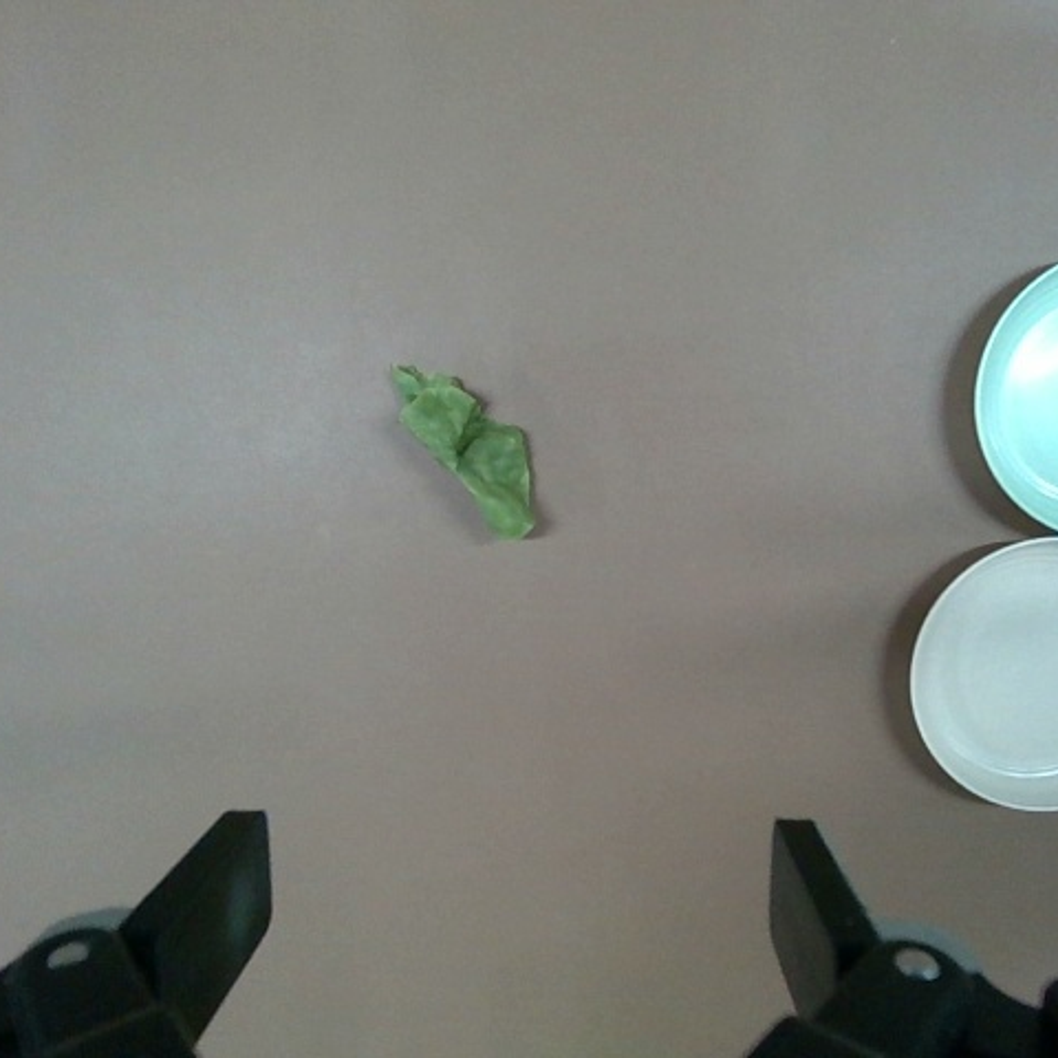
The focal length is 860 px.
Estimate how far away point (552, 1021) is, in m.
0.652
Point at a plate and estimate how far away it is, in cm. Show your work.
Pixel: (1050, 662)
Endpoints: (1051, 538), (1051, 810)
Size in pixels = 810 - 538 = 272 px
Actual size: about 19.8 cm
Depth = focal length * actual size / size in pixels = 860 * 19.8 / 272 = 62.6 cm
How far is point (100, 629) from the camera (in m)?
0.620
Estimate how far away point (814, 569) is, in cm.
61.4
